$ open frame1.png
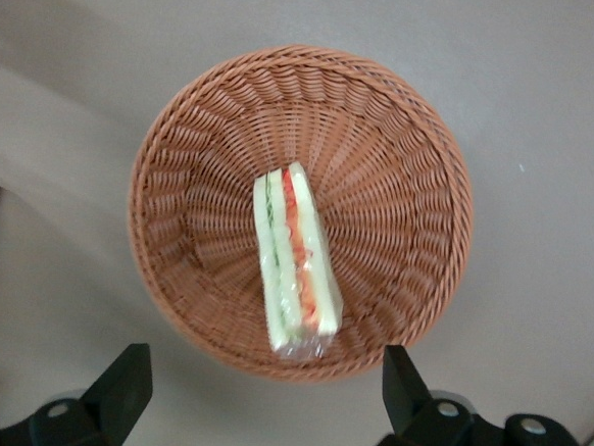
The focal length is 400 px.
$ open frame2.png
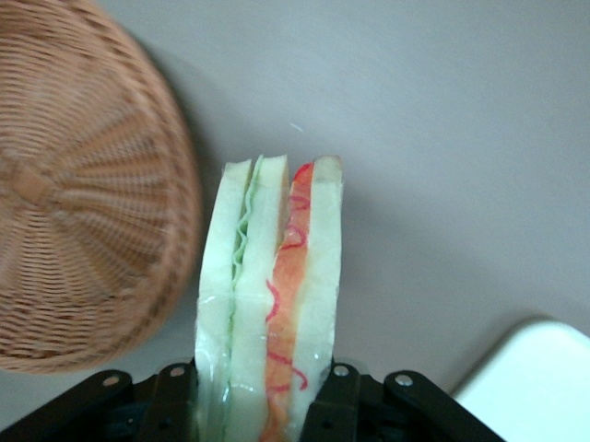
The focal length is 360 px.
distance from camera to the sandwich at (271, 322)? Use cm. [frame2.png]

11.1 centimeters

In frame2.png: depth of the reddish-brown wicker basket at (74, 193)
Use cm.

28.3 centimeters

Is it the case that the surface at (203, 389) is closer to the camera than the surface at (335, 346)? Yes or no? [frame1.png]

no

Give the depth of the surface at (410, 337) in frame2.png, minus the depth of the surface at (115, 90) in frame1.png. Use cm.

-5.9 centimeters

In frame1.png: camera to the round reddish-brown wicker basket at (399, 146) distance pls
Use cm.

34.9 centimeters

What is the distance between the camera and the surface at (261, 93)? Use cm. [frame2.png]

26.3 centimeters

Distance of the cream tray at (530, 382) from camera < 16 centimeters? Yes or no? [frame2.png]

no

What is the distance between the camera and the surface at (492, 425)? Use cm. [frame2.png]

32.4 centimeters

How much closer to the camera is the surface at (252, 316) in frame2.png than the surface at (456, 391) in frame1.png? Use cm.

30.5 centimeters

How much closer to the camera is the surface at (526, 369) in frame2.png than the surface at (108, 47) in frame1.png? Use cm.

5.3 centimeters

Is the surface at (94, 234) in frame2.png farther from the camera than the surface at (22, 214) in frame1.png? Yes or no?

no

